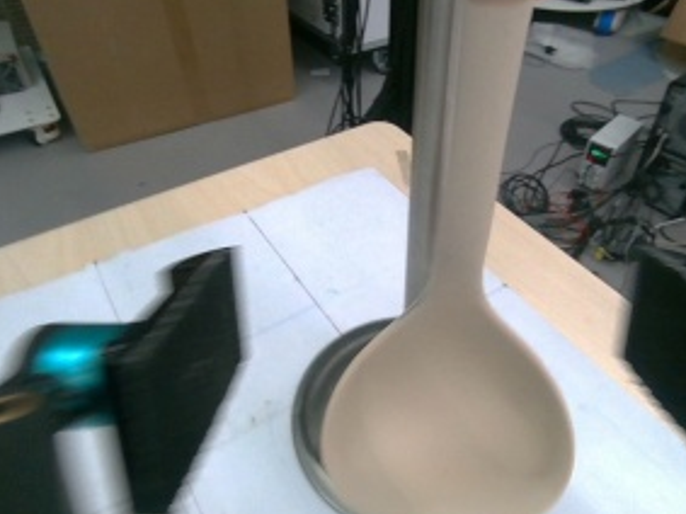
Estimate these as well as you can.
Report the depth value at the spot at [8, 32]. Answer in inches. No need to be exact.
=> Its depth is about 74 inches.
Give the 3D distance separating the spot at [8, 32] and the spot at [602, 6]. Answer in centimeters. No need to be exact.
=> Roughly 241 centimeters.
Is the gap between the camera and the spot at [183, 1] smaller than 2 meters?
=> yep
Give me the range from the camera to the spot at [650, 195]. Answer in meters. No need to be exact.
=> Somewhere near 1.45 meters.
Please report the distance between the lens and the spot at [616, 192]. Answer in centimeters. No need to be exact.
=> The camera is 146 centimeters from the spot at [616, 192].
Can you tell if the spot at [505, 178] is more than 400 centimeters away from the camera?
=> nope
